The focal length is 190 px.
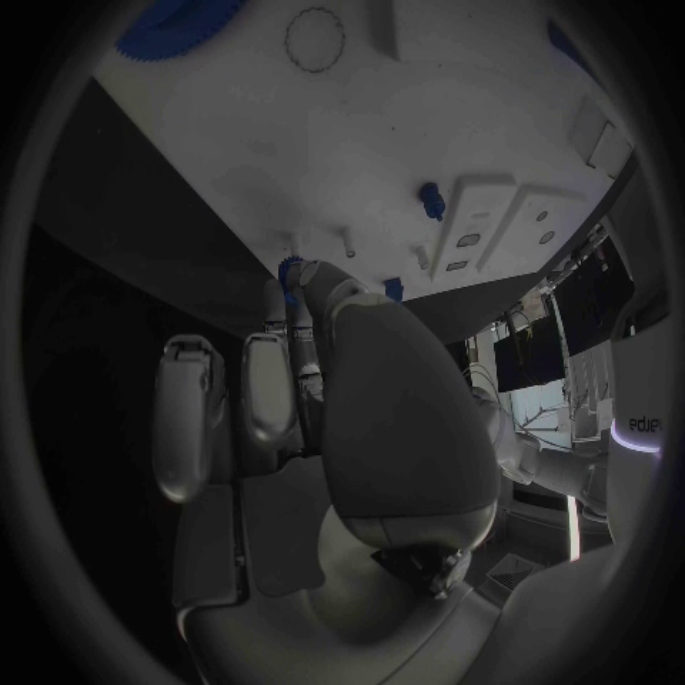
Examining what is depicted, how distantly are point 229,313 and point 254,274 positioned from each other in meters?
0.078

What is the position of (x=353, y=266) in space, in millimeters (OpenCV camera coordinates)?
(14, -58, 177)

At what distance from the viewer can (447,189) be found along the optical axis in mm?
108

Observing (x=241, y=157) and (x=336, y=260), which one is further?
(x=336, y=260)

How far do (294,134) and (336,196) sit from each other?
43 mm

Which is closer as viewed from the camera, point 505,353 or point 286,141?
point 286,141

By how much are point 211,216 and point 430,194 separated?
0.146 meters

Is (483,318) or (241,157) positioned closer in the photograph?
(241,157)

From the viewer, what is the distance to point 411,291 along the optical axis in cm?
24.3

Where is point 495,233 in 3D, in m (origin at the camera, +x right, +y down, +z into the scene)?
(0.157, -0.087, 0.141)

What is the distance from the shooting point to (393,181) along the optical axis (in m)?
0.103

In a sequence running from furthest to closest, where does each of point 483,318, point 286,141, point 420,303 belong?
1. point 483,318
2. point 420,303
3. point 286,141

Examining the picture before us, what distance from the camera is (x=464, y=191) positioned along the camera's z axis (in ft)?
0.326

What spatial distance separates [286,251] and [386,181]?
0.087 m

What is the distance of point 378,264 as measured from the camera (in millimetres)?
182

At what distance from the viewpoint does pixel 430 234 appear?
149mm

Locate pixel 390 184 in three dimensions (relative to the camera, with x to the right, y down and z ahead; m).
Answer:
(0.034, -0.081, 0.105)

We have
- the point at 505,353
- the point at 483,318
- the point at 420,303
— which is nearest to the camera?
the point at 420,303

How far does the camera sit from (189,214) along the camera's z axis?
93mm

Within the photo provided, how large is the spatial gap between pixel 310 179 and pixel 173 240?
10.9cm

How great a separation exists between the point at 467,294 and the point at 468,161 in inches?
9.16

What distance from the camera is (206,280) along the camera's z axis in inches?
6.03

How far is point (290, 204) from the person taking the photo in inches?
4.29
